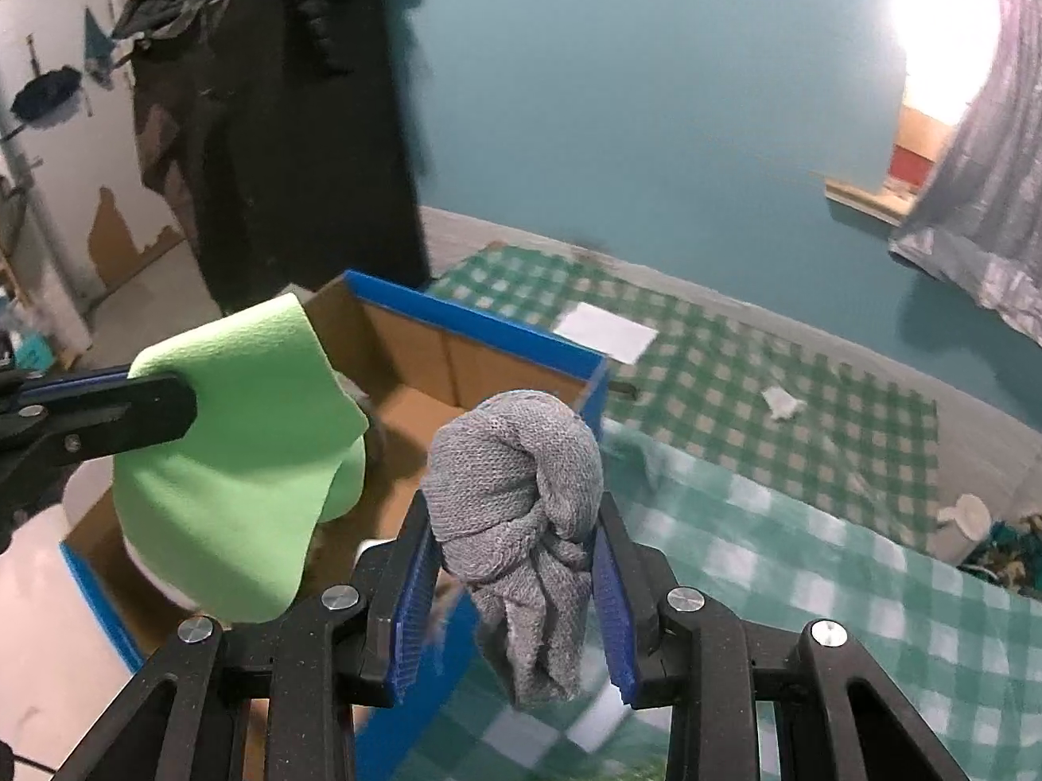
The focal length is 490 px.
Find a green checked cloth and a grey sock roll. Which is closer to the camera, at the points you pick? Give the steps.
Green checked cloth: at (858, 452), depth ~ 72.9 cm
Grey sock roll: at (514, 480), depth ~ 10.0 cm
Depths: 10.0 < 72.9
Closer to the camera: grey sock roll
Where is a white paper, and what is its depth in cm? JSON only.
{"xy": [620, 337], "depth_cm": 97.2}
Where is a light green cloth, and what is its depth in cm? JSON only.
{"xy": [217, 509], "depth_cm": 13.3}
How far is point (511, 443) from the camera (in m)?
0.102
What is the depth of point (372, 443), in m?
0.337
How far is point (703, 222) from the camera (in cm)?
89.4
